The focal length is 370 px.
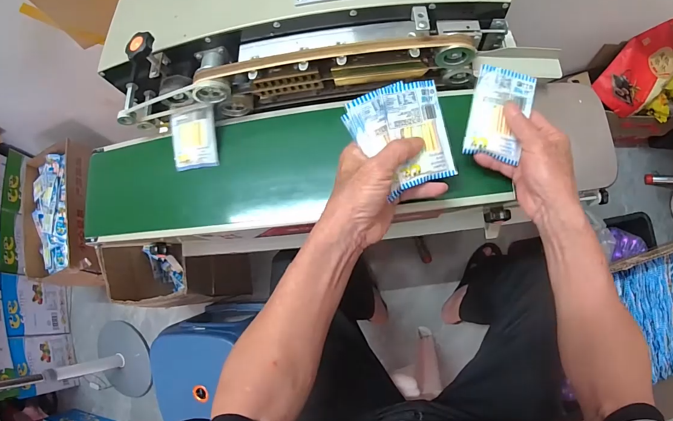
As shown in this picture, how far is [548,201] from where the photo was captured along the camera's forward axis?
31.4 centimetres

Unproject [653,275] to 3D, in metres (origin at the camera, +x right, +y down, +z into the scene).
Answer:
(0.671, 0.154, 0.576)

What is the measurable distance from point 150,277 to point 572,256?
3.267 feet

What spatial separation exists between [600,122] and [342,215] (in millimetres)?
367

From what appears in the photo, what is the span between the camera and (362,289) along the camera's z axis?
0.889 metres

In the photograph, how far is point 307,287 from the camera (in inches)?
13.37

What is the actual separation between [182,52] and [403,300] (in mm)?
856

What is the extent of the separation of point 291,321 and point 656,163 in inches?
53.43

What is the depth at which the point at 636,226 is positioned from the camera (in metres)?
0.729

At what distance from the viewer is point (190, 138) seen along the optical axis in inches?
18.11

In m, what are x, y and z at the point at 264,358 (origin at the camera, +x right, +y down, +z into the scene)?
(-0.070, 0.134, 0.318)

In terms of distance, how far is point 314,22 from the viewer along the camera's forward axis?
0.385m

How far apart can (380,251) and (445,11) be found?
1266mm

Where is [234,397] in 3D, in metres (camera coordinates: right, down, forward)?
(-0.104, 0.175, 0.312)

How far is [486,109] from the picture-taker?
1.210 ft

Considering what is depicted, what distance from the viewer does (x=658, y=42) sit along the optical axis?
633 mm

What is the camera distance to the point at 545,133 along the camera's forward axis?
1.100 ft

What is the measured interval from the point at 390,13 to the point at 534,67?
198 mm
